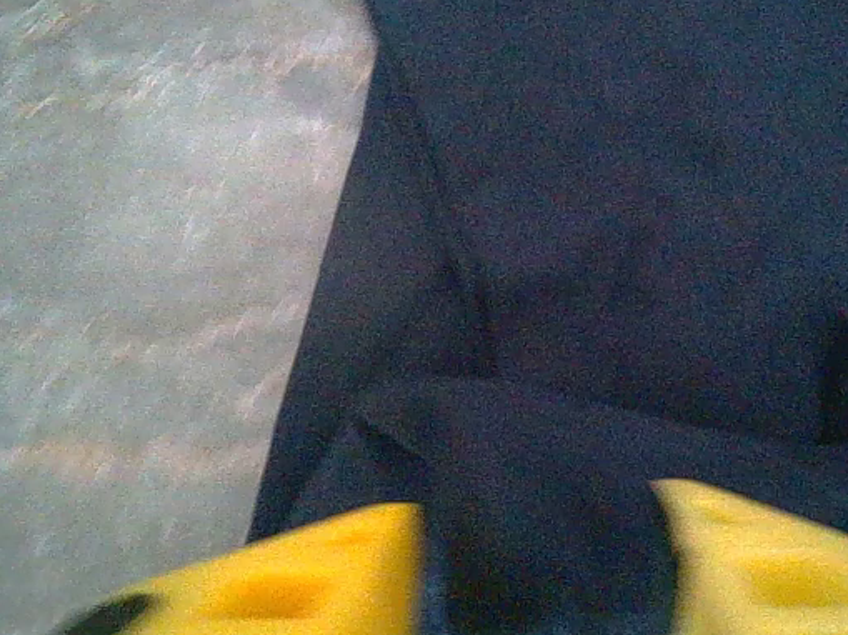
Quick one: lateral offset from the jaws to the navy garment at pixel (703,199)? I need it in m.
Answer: 0.052 m to the right
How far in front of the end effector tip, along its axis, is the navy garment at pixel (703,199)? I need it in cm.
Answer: 12.3 cm
